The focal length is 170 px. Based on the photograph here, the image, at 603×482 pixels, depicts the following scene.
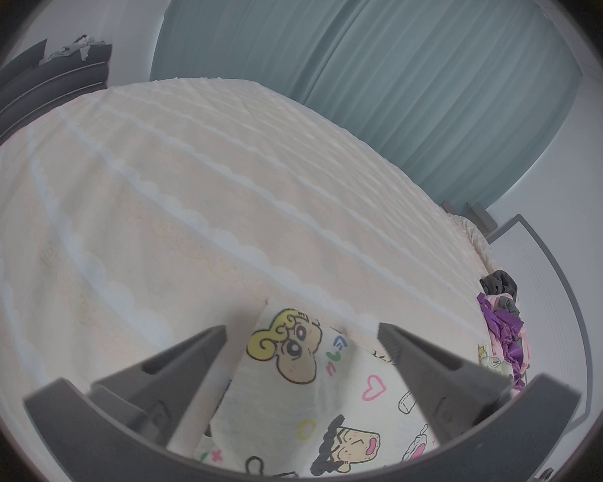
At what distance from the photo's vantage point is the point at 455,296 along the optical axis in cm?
27.2

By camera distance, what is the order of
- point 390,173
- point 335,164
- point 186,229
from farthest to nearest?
point 390,173, point 335,164, point 186,229

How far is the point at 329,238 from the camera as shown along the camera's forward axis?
187 mm

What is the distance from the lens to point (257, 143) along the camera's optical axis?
249mm

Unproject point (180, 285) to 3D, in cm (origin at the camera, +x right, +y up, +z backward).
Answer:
(-7.5, -2.8, -9.3)

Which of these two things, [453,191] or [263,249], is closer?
[263,249]

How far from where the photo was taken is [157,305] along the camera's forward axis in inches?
3.11

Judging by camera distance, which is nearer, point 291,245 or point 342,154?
point 291,245

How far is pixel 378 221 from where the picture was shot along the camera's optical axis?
10.85 inches

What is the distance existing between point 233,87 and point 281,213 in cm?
64.3

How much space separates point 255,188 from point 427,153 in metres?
1.332

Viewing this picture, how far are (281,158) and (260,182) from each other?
0.284 feet

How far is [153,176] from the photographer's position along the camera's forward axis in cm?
12.6

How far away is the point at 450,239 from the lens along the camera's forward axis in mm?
523

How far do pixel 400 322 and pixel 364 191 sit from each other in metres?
0.252

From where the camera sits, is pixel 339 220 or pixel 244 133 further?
pixel 244 133

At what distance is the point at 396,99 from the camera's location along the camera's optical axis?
0.814 m

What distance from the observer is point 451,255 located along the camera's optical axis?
0.415 metres

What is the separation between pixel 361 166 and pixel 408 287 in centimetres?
35.7

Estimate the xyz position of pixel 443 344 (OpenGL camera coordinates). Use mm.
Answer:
(192, -139, -172)

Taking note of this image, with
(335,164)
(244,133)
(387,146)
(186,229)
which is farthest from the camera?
(387,146)

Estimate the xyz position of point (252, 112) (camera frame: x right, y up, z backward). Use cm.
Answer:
(-11.5, 30.0, -34.2)

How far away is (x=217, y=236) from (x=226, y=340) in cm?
7.5
